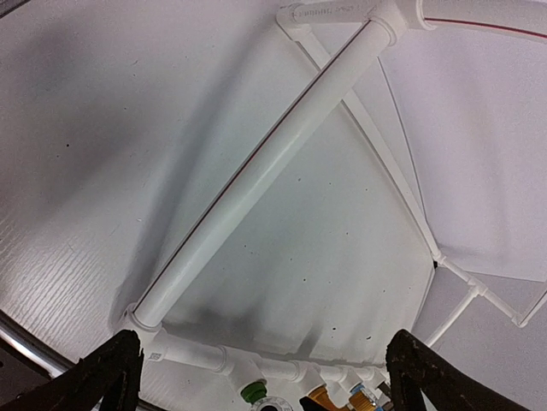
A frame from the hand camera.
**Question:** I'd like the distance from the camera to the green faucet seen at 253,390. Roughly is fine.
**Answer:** 259 mm

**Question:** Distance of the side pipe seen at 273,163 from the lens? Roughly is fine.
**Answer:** 193 mm

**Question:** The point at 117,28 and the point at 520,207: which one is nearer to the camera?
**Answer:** the point at 117,28

